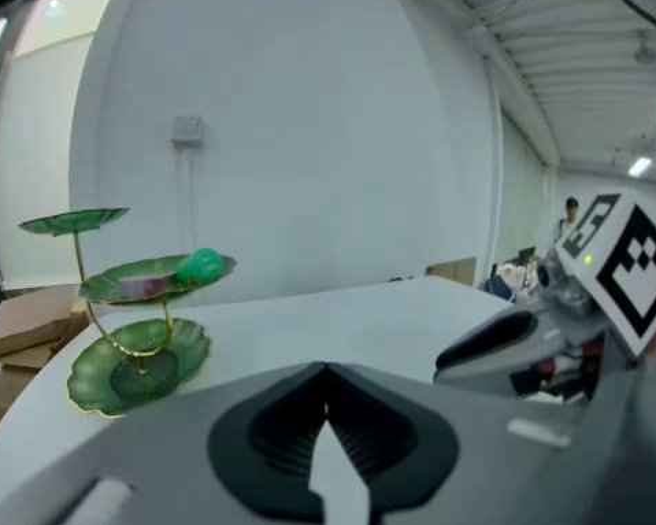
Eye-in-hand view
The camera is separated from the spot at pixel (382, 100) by 720 mm.
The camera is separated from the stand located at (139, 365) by 239 mm.
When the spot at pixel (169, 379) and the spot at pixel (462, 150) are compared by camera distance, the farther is the spot at pixel (462, 150).
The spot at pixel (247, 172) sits 567 mm from the camera.
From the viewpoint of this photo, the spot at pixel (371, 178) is 774 mm away.
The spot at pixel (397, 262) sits 938 mm from the camera.
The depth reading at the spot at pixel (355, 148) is 714 mm.
